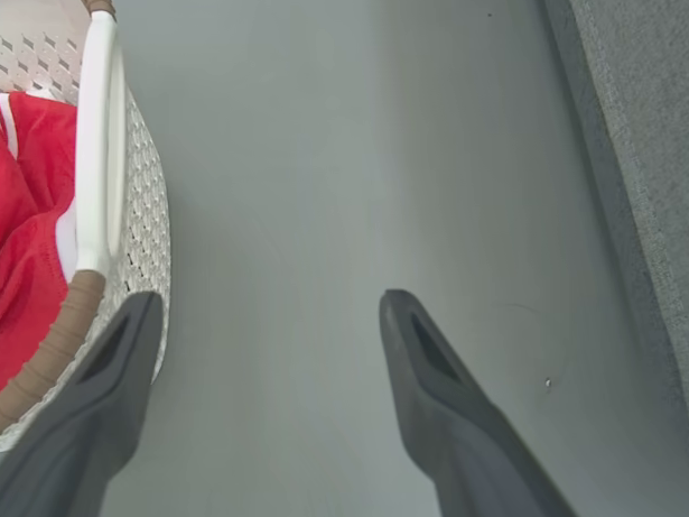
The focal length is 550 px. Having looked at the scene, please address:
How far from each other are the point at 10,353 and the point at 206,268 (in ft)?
0.403

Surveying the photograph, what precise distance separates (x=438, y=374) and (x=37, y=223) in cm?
24.2

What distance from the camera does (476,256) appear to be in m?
0.328

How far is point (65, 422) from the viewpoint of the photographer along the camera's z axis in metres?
0.072

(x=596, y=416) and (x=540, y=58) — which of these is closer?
(x=596, y=416)

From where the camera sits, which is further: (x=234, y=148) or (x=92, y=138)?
(x=234, y=148)

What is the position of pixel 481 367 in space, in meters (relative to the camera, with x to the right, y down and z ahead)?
(0.076, 0.061, 0.305)

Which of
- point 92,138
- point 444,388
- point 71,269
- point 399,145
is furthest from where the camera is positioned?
point 399,145

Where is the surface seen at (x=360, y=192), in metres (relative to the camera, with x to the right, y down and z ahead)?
(0.010, -0.041, 0.345)

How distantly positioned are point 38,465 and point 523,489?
0.062 meters

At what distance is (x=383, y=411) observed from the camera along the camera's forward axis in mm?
299

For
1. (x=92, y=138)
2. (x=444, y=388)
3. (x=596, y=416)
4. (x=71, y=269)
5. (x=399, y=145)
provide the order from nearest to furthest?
(x=444, y=388), (x=92, y=138), (x=71, y=269), (x=596, y=416), (x=399, y=145)

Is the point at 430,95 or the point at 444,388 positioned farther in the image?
the point at 430,95

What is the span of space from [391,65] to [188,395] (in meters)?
0.254

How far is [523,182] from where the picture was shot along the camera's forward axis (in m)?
0.343

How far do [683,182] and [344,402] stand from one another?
19.3 centimetres

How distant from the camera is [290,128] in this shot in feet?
1.193

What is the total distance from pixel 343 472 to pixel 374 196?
16.6cm

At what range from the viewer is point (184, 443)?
294mm

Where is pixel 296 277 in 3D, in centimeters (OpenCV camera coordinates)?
(-2.9, 1.2, 32.7)

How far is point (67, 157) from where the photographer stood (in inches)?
11.32

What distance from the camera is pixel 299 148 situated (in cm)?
35.8

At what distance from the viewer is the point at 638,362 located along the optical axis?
0.991ft
